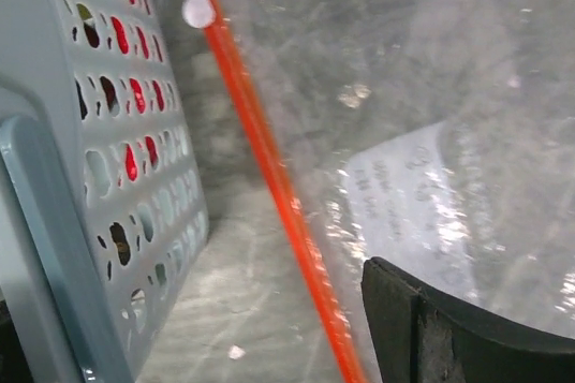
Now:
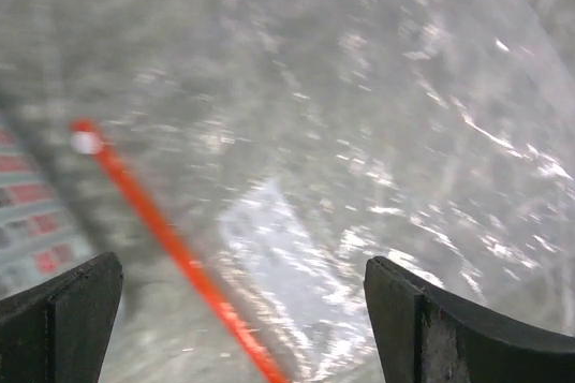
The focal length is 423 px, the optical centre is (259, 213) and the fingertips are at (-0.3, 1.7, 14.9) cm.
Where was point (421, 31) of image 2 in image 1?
out of view
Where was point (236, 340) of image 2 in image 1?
[315, 314]
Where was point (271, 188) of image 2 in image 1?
[430, 140]
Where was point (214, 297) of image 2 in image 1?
[305, 256]
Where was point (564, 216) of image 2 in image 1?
out of view
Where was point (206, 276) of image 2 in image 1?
[305, 227]
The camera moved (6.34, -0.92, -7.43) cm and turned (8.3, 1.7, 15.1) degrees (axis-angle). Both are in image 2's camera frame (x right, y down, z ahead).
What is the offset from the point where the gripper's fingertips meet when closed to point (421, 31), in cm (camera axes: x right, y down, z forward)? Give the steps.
In image 1: out of view, so can't triangulate
Estimated depth ≈ 27.4 cm
Right of the camera ≈ 10.6 cm
Down from the camera ≈ -11.9 cm
From the fingertips = (right, down, depth) − fingertips = (10.6, -11.9, 27.4) − (-0.3, 1.7, 14.9) = (10.9, -13.6, 12.5) cm
Would the fingertips close on that exact spot? no
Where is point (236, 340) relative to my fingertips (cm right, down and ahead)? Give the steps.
In image 1: (315, 314)
Lens distortion: small
Without the rotation = (315, 314) rotated by (-8.3, -1.7, -15.1) degrees = (338, 363)
Disparity in x = 338 − 236 = 102 px
Pixels from centre = 338 − 259 = 79 px
Depth = (focal length × move right − pixels from centre × move ahead) ÷ disparity = (423 × 6.34 − 79 × (-7.43)) ÷ 102 = (2681.82 − (-586.97)) ÷ 102 = 3268.79 ÷ 102 = 32.0 cm
Right of the camera = (x − centre x) × depth ÷ focal length = (236 − 259) × 32.0 ÷ 423 = -1.7 cm
Down from the camera = (y − centre y) × depth ÷ focal length = (340 − 213) × 32.0 ÷ 423 = 9.6 cm
From the fingertips = (right, down, depth) − fingertips = (-1.7, 9.6, 32.0) − (-0.3, 1.7, 14.9) = (-1.4, 7.9, 17.1) cm
Would the fingertips close on that exact spot? no
